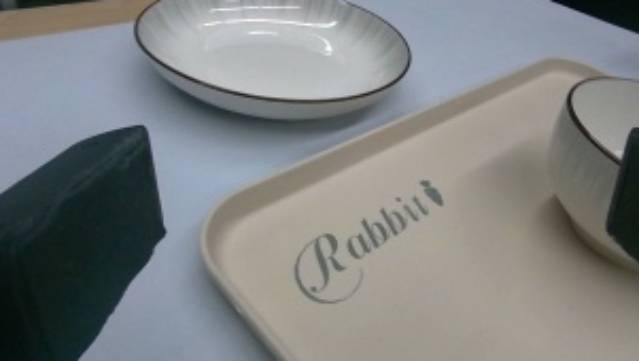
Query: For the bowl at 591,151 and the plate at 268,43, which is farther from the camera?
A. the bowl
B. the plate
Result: B
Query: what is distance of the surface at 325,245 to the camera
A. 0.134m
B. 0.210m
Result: B
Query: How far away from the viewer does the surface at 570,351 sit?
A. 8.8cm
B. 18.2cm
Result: B
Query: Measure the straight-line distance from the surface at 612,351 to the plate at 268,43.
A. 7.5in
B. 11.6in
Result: B
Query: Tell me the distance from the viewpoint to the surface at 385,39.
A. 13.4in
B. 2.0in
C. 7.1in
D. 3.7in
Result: A
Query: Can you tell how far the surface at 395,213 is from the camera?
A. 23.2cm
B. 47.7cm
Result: A
